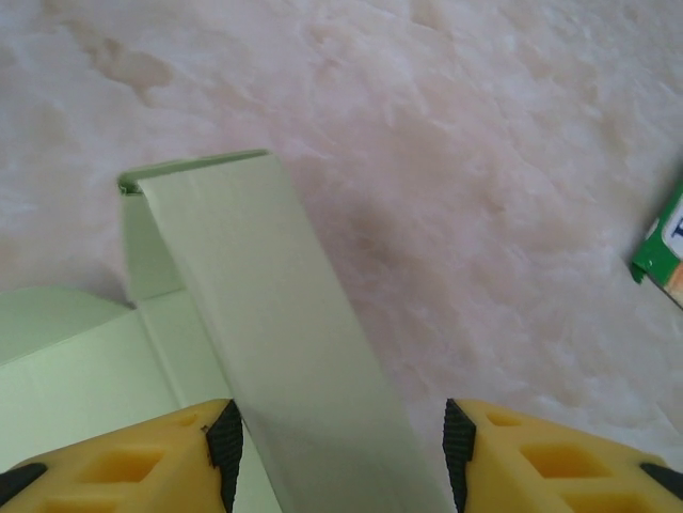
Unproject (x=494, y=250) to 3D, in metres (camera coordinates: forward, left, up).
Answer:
(0.250, -0.091, 0.006)

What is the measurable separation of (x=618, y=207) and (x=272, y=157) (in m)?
0.274

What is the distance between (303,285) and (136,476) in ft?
0.171

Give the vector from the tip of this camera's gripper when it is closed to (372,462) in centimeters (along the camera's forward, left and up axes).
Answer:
(0.5, -0.7, -1.2)

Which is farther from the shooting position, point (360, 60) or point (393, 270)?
point (360, 60)

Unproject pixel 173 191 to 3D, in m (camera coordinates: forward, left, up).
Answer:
(0.100, 0.040, 0.017)

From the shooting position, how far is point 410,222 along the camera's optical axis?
0.785 ft

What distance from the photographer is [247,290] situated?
0.325ft

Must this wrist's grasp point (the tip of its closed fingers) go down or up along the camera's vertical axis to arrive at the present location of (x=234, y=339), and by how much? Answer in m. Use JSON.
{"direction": "up", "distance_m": 0.018}

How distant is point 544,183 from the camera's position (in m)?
0.276

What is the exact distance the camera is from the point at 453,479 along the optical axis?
0.088 metres

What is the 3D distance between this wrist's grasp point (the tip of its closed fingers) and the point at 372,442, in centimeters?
1.3

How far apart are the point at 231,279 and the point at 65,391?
0.118m

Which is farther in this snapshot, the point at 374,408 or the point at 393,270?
the point at 393,270

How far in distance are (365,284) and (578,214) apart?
0.530 feet

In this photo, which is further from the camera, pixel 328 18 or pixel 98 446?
pixel 328 18

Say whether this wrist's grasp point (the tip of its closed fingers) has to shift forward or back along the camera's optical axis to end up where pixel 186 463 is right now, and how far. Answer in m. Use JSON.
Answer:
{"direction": "back", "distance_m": 0.029}

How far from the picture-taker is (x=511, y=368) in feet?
0.756

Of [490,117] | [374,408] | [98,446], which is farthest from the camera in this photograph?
[490,117]

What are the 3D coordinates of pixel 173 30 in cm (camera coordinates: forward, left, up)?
(23.3, 9.5, 12.9)

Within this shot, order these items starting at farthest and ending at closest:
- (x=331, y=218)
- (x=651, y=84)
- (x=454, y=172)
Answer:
(x=651, y=84), (x=454, y=172), (x=331, y=218)

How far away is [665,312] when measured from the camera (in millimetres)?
273

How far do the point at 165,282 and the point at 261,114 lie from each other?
11.2 cm

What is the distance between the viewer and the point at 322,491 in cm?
9.2

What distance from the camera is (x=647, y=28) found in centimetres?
36.1

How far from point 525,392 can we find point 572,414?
0.104ft

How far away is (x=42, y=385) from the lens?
16.4cm
